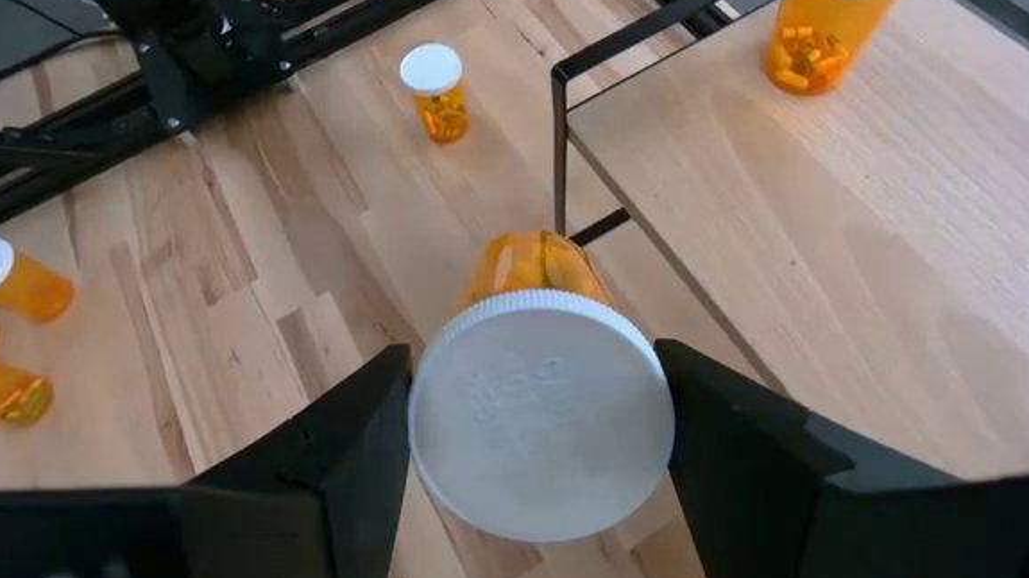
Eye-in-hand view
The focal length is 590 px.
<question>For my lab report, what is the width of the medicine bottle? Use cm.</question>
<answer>approximately 4 cm</answer>
